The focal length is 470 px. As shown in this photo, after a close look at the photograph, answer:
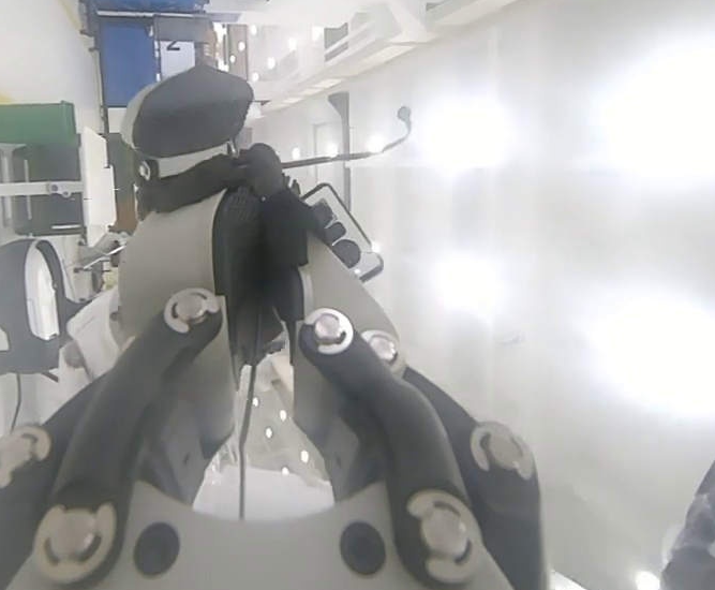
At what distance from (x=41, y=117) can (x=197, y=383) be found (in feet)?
8.567

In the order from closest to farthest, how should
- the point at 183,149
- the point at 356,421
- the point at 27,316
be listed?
1. the point at 356,421
2. the point at 183,149
3. the point at 27,316

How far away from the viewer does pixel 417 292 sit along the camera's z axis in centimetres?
547.8

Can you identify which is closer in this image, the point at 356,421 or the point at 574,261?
the point at 356,421

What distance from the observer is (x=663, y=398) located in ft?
10.516

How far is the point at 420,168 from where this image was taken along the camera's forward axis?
5.007 m

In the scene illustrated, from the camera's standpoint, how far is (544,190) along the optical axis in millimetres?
3688

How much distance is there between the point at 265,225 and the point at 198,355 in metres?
0.054

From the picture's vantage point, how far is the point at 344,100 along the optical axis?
5.968m

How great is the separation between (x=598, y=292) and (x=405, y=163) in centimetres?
246.6

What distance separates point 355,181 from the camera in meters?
6.007

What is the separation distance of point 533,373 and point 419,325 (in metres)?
1.513

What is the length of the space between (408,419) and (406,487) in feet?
0.037

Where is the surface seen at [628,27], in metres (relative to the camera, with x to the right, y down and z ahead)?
(1.559, -1.588, 2.885)

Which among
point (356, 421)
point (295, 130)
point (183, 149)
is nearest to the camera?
point (356, 421)

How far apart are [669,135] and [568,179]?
2.544ft

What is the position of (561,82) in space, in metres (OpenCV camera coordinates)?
(1.363, -1.482, 3.357)

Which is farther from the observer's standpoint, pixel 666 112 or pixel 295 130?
pixel 295 130

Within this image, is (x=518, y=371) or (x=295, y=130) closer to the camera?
(x=518, y=371)

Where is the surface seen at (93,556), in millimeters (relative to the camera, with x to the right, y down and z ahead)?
(-35, 33, 64)

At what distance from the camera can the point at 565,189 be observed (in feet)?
11.488

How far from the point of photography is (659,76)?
9.006 feet

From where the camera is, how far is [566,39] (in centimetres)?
328.7
